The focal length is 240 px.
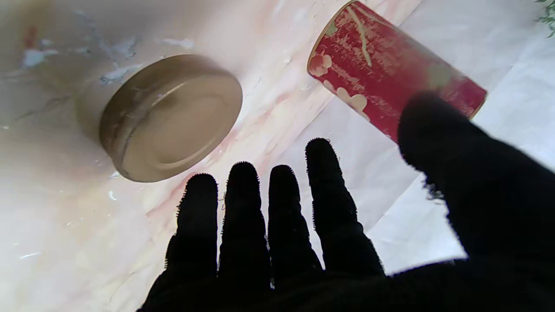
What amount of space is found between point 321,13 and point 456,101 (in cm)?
15.0

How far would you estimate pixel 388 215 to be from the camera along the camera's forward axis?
44.3 cm

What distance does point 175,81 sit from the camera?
0.120 metres

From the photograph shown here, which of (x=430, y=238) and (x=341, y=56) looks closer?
(x=341, y=56)

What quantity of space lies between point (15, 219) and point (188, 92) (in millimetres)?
115

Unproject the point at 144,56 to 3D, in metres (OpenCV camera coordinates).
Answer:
(-0.068, -0.047, 0.116)

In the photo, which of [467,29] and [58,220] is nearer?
[58,220]

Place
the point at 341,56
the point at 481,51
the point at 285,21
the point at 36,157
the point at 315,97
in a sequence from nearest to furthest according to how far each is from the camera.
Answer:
the point at 36,157 < the point at 285,21 < the point at 341,56 < the point at 315,97 < the point at 481,51

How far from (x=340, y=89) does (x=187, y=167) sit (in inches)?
7.28

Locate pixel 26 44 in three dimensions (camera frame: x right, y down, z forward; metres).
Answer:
(-0.087, -0.037, 0.079)

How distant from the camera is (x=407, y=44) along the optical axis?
23.7 cm

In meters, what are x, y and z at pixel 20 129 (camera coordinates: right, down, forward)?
(-0.108, -0.009, 0.095)

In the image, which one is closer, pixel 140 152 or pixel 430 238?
pixel 140 152

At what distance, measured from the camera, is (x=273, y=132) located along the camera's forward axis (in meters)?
0.373

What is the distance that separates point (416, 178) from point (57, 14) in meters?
0.517

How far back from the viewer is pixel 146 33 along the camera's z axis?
10.9 centimetres

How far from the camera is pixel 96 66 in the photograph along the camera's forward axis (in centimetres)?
10.2

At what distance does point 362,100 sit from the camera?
259 mm

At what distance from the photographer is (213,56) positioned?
0.504ft

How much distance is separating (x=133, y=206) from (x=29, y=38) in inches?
6.19

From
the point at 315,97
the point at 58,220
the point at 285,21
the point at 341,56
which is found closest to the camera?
the point at 58,220

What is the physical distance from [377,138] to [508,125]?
0.259 m

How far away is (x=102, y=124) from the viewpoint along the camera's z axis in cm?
12.2
